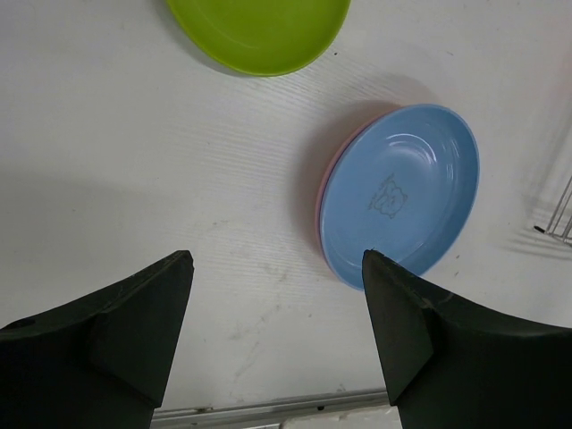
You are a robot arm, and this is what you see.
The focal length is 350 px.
Q1. Would a straight approach by the gripper miss the green plate at (259, 32) by more than 0.03 m?
1: No
2: Yes
A1. 1

Q2. Toward which side of the picture must the blue plate at (402, 192) be pushed to come into line with the gripper?
1: left
2: right
A2. 1

Q3. From the pink plate at (320, 194) to the green plate at (259, 32): what is the 3D move in camera-relative left/right, up/down and forward/back?
1: 0.05 m to the right, 0.12 m up, 0.05 m back
2: 0.05 m to the left, 0.12 m down, 0.05 m back
3: 0.05 m to the right, 0.12 m down, 0.05 m back
4: 0.05 m to the left, 0.12 m up, 0.05 m back
A3. 4

Q4. Should the blue plate at (402, 192) go down or up in the frame in order to reach the green plate at (259, 32)?
1: up
2: down
A4. 1

